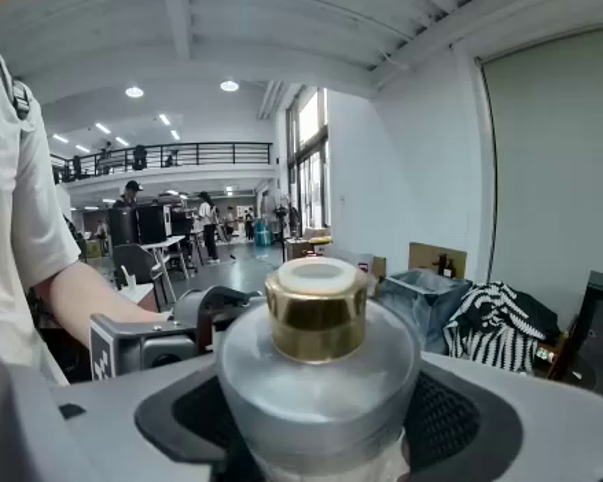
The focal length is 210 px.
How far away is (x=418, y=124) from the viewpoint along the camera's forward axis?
5.413 feet

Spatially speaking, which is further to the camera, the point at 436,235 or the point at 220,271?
the point at 220,271

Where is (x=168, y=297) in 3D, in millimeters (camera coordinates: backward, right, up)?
(-2497, -1788, -729)

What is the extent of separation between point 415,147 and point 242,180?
6.27 m

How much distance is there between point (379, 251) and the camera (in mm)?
2410

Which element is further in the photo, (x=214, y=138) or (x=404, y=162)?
(x=214, y=138)

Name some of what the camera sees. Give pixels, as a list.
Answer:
- container [319,378]

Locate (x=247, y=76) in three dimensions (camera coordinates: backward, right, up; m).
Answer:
(-1.896, -0.596, 1.759)

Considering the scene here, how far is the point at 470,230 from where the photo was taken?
1293 millimetres

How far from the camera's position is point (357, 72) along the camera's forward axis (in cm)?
199.3

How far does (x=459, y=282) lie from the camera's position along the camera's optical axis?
127.8 cm

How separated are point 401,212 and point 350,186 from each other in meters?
1.08

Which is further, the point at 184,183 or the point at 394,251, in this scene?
the point at 184,183

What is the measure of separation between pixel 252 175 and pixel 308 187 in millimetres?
2727

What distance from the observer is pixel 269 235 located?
5.83 meters

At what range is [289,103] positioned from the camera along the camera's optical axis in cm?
615.6

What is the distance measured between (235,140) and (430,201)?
6.79 m

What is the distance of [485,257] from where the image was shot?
1.28 meters
